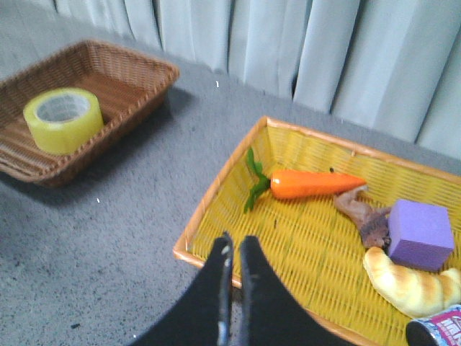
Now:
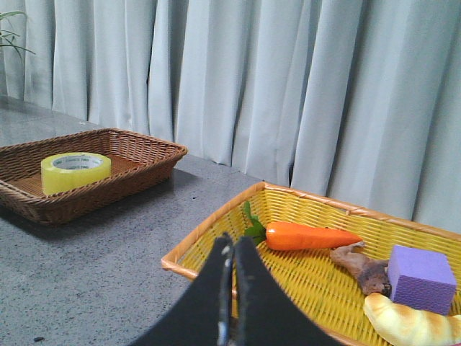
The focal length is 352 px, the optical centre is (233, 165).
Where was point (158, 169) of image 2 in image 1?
[151, 104]
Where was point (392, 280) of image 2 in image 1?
[393, 235]
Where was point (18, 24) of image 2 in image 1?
out of view
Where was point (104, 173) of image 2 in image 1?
[96, 122]
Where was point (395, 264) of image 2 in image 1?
[397, 222]
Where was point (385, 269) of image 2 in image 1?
[386, 217]
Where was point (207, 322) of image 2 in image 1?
on the gripper
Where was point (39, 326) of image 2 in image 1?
[73, 311]
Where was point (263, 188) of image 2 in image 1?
[266, 125]
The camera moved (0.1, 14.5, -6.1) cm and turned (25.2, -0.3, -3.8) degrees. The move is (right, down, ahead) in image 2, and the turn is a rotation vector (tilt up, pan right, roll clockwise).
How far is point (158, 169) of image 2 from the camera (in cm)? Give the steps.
Match in image 1: (151, 104)
Lens distortion: small
Without the rotation = (151, 104) rotated by (-25.2, 0.3, 3.8) degrees = (150, 256)
Shift in y = 256 − 169 = 87 px
Pixels from centre = 256 − 165 = 91 px
Depth = (focal length × move down − pixels from centre × move ahead) / shift = (352 × 14.5 − 91 × (-6.1)) / 87 = (5104 − (-555.1)) / 87 = 5659.1 / 87 = 65.0 cm
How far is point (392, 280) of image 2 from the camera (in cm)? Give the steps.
Match in image 1: (393, 235)
Lens distortion: small
Without the rotation = (393, 235) rotated by (-25.2, 0.3, 3.8) degrees = (420, 440)
Shift in y = 440 − 280 = 160 px
Pixels from centre = 440 − 165 = 275 px
Depth = (focal length × move down − pixels from centre × move ahead) / shift = (352 × 14.5 − 275 × (-6.1)) / 160 = (5104 − (-1677.5)) / 160 = 6781.5 / 160 = 42.4 cm
